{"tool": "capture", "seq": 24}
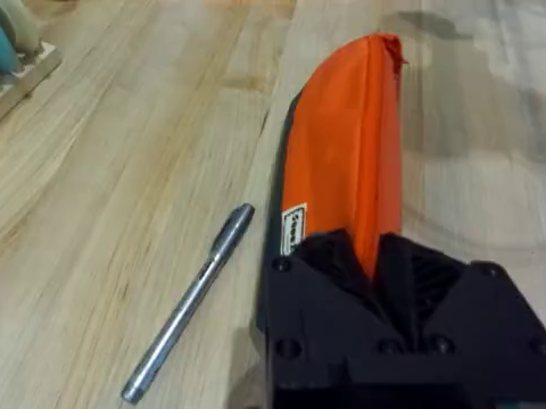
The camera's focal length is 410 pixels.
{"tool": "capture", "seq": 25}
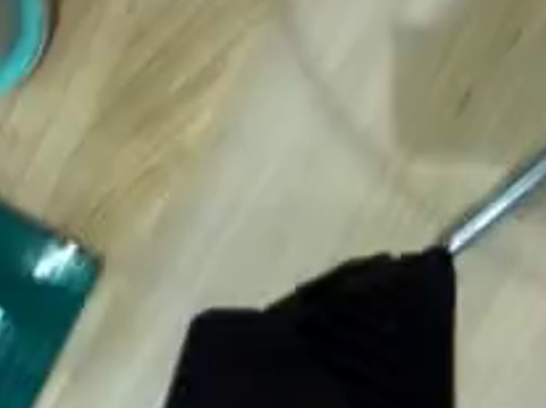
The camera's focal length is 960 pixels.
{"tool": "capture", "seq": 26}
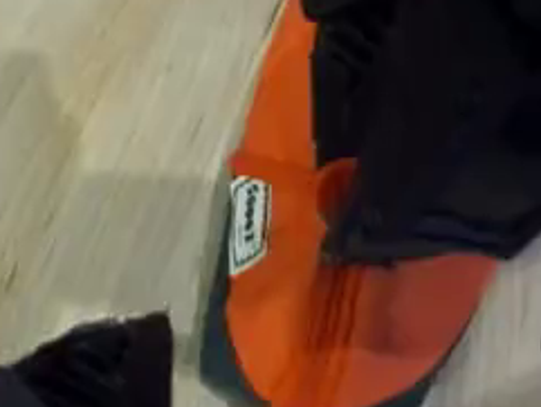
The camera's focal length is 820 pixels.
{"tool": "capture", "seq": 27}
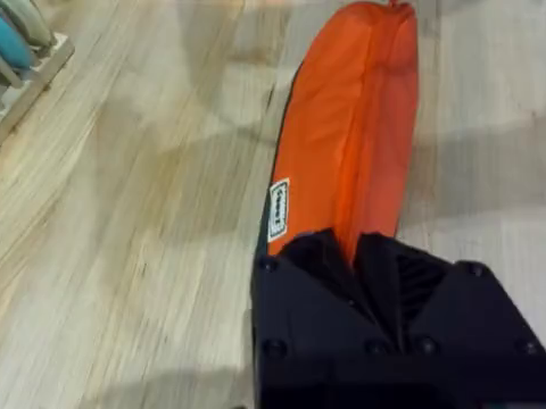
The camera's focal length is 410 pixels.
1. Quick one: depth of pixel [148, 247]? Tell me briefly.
28.8cm from the camera.
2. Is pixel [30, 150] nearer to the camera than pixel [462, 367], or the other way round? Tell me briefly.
Looks like pixel [462, 367].
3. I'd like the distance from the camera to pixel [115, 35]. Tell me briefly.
I'd estimate 37.9cm.
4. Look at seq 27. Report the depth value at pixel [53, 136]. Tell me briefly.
It's roughly 32.7cm from the lens.
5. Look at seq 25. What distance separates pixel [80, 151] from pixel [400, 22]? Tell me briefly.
Approximately 14.9cm.
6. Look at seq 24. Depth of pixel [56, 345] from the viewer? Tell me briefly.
It's about 23.3cm away.
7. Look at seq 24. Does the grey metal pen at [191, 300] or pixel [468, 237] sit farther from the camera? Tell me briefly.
Pixel [468, 237] is more distant.
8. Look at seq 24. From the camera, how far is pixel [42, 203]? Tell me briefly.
Pixel [42, 203] sits about 28.1cm away.
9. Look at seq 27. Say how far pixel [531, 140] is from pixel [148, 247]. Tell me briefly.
Close to 30.3cm.
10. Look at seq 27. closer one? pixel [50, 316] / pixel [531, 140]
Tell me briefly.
It's pixel [50, 316].
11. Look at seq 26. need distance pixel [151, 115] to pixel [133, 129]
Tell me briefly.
approx 1.1cm
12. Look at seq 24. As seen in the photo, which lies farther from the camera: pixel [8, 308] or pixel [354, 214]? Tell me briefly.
The farther one is pixel [8, 308].
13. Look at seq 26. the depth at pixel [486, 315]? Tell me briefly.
32.3cm from the camera.
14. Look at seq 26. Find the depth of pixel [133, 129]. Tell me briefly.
Somewhere near 34.9cm.
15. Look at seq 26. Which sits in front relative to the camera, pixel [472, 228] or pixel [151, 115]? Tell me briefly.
Pretty sure it's pixel [472, 228].
